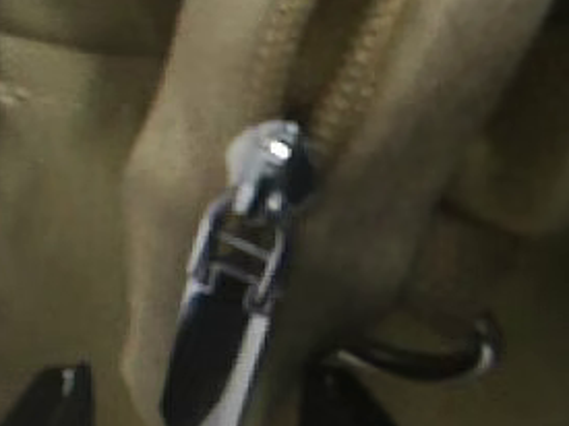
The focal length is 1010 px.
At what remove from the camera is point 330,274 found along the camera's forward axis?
104 millimetres

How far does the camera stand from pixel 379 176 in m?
0.10

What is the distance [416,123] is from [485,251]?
2.3cm

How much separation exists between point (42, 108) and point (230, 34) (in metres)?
0.04

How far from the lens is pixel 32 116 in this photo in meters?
0.13

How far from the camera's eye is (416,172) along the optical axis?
0.326ft

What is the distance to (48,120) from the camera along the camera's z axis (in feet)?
0.42

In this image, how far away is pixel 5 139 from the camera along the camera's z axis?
0.13m

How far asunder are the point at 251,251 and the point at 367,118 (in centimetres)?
1.7

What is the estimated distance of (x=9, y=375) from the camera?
0.471 ft

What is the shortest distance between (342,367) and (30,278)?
47 millimetres

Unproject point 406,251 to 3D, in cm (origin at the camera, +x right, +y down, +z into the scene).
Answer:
(1.2, 0.4, 10.6)

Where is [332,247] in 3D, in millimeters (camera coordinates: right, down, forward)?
(5, 3, 102)

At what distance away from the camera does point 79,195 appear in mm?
132

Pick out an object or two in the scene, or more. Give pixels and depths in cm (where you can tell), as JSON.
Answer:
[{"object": "small metal ring", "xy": [445, 362]}, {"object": "zipper teeth", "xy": [282, 17], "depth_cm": 9.2}]
